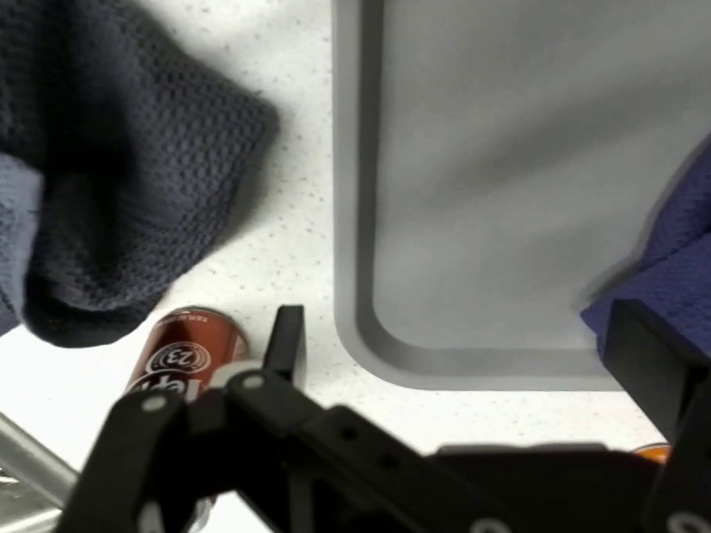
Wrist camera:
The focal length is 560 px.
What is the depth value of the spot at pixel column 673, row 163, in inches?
About 10.2in.
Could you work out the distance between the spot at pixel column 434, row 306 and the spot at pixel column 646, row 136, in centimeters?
Roughly 13.1cm.
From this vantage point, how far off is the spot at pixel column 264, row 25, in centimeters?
About 22.7cm from the camera.
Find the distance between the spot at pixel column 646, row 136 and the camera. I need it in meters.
The depth is 0.252m.
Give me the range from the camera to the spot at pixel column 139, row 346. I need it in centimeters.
The spot at pixel column 139, row 346 sits about 32.8cm away.
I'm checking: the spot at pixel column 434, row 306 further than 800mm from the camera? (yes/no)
No.
